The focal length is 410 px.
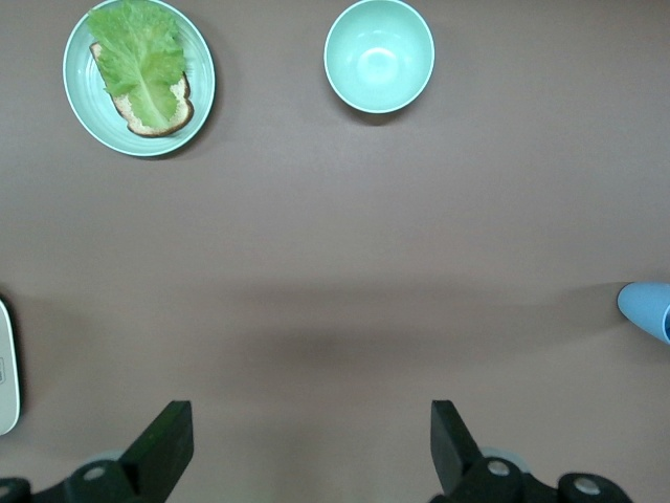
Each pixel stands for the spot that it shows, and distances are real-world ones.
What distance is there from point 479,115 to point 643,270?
0.328m

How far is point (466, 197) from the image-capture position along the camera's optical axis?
1.868 feet

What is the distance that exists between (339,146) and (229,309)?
0.937 feet

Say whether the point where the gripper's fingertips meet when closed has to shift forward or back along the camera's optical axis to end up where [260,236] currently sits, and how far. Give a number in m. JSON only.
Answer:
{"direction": "forward", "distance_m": 0.419}

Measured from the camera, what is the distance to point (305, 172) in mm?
568

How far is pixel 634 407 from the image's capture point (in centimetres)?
61.6

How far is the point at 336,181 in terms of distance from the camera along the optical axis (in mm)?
569

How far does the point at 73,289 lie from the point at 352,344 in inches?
16.68

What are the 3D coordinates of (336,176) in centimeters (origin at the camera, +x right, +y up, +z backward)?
(-0.2, 11.1, -56.8)

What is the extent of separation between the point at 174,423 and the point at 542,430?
0.652 m

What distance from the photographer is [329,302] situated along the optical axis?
597mm

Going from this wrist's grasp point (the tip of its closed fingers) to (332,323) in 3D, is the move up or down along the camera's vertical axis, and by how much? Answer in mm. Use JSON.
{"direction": "down", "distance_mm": 37}

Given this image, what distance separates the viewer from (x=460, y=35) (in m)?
0.535

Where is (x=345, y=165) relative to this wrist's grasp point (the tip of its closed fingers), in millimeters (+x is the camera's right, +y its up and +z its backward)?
(21, 189, -401)

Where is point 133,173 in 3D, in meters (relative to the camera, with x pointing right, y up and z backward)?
(-0.290, 0.117, -0.571)

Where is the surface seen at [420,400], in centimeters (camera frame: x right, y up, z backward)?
(12.6, -22.2, -62.0)

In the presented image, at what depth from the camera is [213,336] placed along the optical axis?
0.609m

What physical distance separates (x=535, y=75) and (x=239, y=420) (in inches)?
25.91

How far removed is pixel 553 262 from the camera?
0.582m

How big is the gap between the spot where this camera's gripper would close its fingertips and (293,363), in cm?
46.3

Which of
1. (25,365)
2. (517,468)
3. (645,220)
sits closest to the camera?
(517,468)

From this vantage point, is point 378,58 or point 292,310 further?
point 292,310

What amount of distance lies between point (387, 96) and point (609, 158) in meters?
0.321

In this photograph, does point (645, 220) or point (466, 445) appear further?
point (645, 220)

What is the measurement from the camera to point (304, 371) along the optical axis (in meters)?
0.615

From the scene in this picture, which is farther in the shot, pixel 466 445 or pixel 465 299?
pixel 465 299

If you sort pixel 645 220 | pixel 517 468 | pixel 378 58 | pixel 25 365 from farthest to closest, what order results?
pixel 25 365 → pixel 645 220 → pixel 378 58 → pixel 517 468
